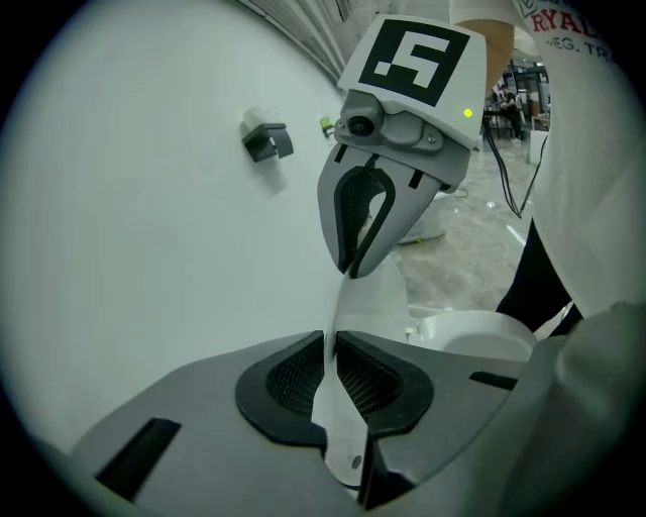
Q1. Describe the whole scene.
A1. A grey gripper with black ridged pads holds a thin white item in the foreground, and a second gripper with a black-and-white square marker reaches toward its far end. A white wall with a small dark fitting is on the left. On the right, someone in a white printed top and dark legwear stands near white rounded fixtures on a shiny floor.

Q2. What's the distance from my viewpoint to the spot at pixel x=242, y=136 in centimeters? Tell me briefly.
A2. The depth is 42.4 cm.

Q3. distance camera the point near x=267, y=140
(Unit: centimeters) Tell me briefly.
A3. I'd estimate 43.7 cm.

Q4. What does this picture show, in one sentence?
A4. A fisheye view shows two grey grippers meeting at a thin white object beside a white wall, with a person in a white top at the right.

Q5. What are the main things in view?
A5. Two grippers, a thin white object, a white wall, a toilet-like fixture, a person

